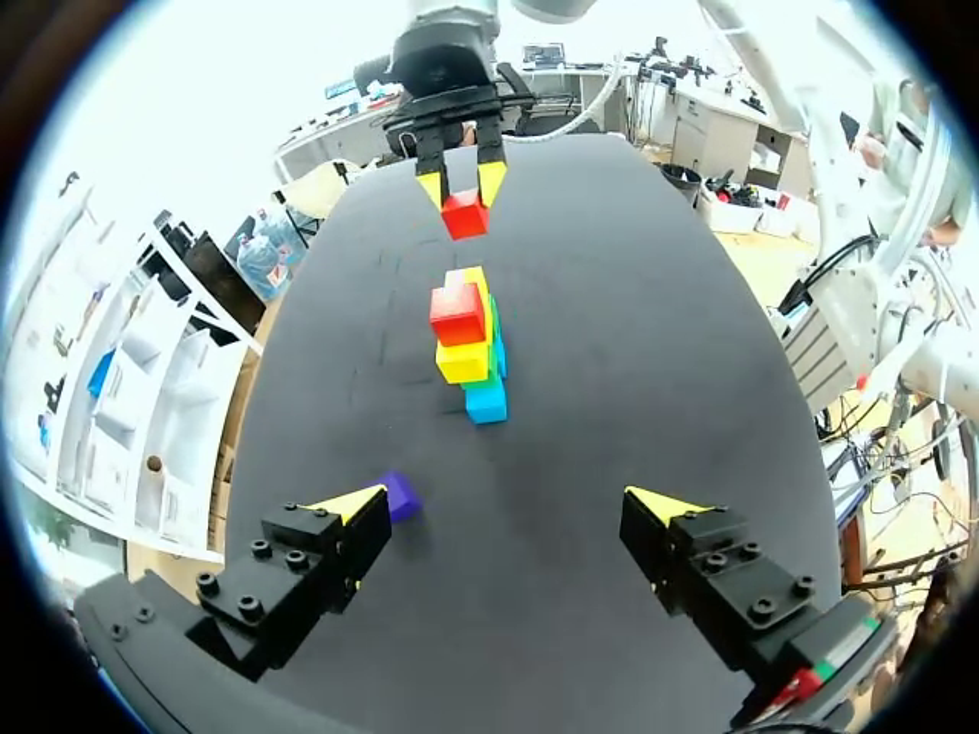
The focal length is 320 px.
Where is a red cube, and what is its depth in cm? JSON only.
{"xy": [456, 317], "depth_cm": 19.8}
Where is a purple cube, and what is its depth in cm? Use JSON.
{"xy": [403, 500], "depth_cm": 23.0}
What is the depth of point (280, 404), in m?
0.327
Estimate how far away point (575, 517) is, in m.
0.234
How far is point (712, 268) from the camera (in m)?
0.347
